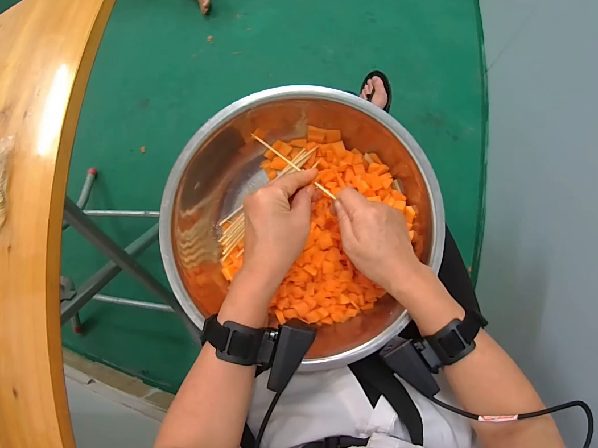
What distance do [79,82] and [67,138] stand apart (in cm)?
5.6

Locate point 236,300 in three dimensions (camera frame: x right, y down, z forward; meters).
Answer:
(-0.056, 0.067, 0.301)

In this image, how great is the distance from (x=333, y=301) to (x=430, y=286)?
0.130 m

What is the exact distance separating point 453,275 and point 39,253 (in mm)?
478

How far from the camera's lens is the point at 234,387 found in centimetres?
28.4

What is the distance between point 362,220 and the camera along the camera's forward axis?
12.60 inches

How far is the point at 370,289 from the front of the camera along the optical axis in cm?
39.5

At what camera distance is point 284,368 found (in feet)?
1.011

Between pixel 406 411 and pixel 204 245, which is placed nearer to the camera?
pixel 406 411

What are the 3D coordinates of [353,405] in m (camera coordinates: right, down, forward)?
(0.057, 0.185, 0.321)

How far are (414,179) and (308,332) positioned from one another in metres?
0.203

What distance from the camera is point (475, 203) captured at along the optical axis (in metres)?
0.914

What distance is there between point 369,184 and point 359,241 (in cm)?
10.3

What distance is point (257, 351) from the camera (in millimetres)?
304

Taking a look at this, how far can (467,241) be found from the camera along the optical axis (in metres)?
0.909

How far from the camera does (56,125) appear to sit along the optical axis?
255 mm

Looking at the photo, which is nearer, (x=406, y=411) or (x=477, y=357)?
(x=477, y=357)

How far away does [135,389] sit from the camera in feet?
2.878

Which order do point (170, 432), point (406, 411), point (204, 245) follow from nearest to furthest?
point (170, 432), point (406, 411), point (204, 245)

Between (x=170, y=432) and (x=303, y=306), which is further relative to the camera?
(x=303, y=306)

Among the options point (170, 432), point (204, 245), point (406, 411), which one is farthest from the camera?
point (204, 245)

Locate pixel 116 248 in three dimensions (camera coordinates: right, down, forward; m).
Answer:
(-0.339, 0.040, 0.589)

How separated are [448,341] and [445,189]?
2.438 ft
